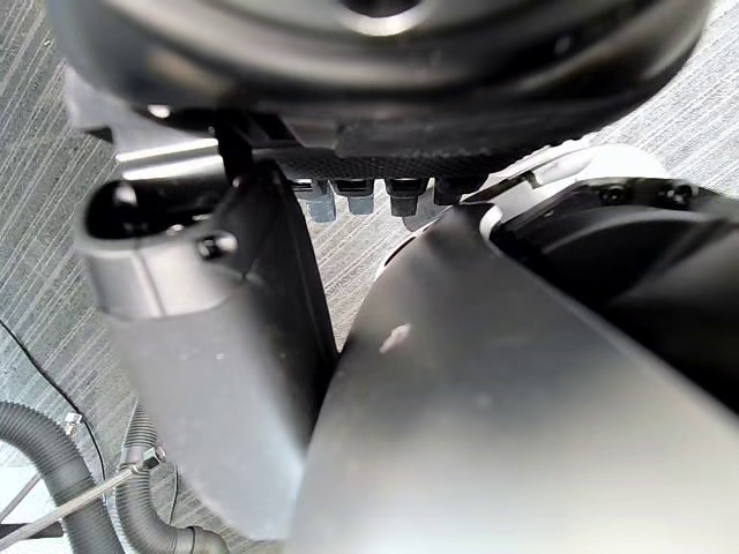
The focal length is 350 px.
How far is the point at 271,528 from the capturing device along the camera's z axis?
0.064 metres

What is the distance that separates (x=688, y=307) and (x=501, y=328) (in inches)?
2.03

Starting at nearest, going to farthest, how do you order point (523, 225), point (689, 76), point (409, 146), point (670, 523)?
point (670, 523), point (409, 146), point (523, 225), point (689, 76)

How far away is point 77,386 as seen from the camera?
34.29 inches

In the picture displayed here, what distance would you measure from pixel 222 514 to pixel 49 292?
1067 millimetres

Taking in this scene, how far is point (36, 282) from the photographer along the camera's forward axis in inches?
32.19

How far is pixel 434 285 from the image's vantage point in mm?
82

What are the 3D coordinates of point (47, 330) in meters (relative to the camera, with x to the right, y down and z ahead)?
(-0.809, 0.120, 0.847)

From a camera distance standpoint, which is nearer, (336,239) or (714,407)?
(714,407)

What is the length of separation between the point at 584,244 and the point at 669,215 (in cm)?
2.6

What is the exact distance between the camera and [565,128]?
0.185ft

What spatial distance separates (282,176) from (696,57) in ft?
2.503

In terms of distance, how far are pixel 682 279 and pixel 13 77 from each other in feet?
3.647

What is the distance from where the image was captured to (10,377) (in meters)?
0.897

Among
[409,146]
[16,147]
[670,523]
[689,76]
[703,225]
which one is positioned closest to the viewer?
[670,523]

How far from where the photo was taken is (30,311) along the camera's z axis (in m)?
0.840

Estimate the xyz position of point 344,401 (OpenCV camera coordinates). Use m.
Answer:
(-0.006, 0.023, 0.066)

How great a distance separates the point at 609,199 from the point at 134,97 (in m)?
0.150

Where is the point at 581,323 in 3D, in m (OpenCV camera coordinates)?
(0.031, 0.006, 0.053)

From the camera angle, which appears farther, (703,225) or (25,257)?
(25,257)

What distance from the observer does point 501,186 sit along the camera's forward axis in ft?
0.516

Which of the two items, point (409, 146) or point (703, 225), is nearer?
point (409, 146)

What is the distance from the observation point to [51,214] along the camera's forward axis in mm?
765
